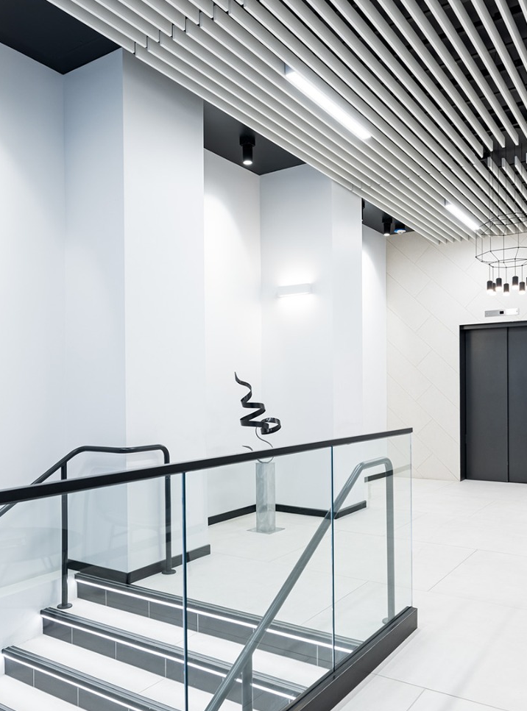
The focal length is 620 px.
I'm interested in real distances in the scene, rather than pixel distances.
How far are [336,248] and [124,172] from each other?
2922mm

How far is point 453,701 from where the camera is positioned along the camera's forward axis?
2792mm

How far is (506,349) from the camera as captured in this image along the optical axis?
8.67 metres

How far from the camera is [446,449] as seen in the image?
29.3ft

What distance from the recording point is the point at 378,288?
30.1 ft

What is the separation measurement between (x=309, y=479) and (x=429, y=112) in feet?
10.7

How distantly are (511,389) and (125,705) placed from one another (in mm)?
7879

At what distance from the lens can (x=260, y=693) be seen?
2320mm

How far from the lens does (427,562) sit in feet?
16.2

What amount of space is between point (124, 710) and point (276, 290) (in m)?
5.33

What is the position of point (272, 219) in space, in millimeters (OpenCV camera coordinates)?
(101, -1509, 6878)

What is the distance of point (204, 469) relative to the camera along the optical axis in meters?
2.11

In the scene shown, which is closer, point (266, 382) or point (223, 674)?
point (223, 674)

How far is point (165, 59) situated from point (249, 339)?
327 centimetres

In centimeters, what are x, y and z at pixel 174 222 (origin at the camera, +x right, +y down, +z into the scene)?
(-67, -101, 467)

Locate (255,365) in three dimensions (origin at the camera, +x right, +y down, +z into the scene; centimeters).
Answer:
(-9, 11, 678)

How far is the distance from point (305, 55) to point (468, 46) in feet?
3.63

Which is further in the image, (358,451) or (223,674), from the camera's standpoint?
(358,451)

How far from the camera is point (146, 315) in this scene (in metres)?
4.38

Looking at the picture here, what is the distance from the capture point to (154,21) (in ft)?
11.4

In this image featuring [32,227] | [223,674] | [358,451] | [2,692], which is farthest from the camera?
[32,227]

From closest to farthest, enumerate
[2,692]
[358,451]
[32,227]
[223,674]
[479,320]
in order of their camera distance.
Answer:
[2,692], [223,674], [358,451], [32,227], [479,320]

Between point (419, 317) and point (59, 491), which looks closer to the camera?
point (59, 491)
